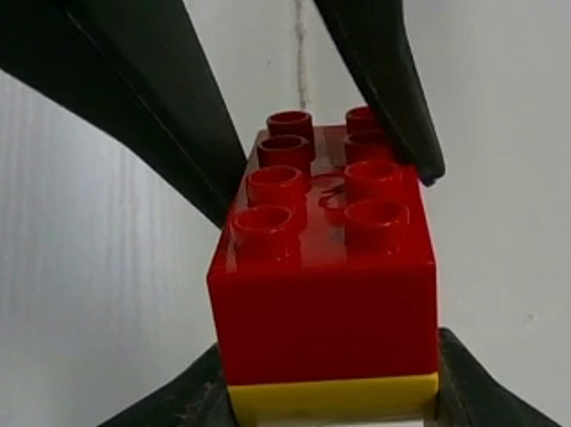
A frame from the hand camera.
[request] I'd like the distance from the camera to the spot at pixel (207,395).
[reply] 0.104 meters
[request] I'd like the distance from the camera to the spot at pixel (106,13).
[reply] 0.093 meters
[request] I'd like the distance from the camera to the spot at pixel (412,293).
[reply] 0.096 meters
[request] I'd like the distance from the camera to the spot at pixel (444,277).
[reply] 0.377 meters
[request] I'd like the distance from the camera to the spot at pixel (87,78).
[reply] 0.099 meters
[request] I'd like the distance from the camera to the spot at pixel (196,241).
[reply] 0.312 meters
